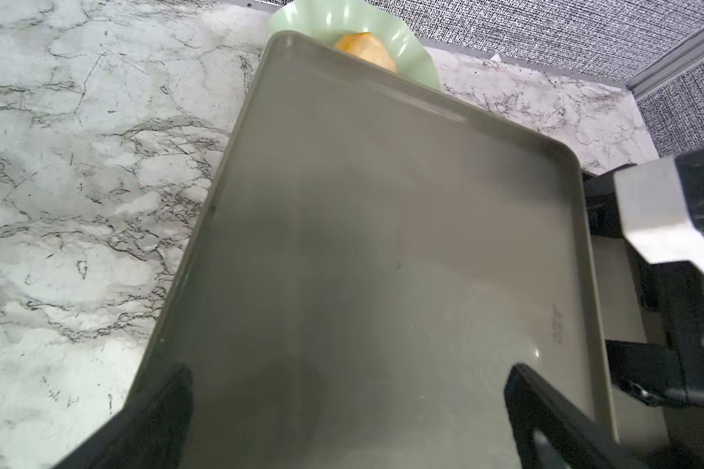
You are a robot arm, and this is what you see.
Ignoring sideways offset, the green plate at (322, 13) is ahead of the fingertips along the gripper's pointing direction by 0.401 m.
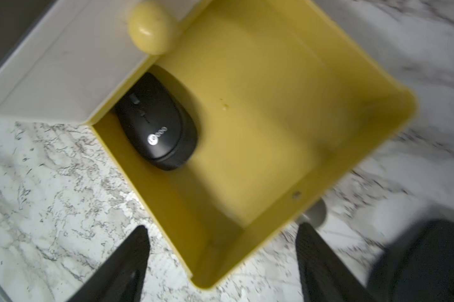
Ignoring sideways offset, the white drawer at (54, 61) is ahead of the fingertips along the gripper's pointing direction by 0.043 m.
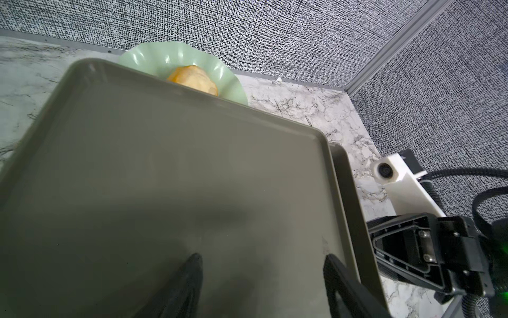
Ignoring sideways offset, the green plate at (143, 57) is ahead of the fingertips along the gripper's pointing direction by 0.294 m.
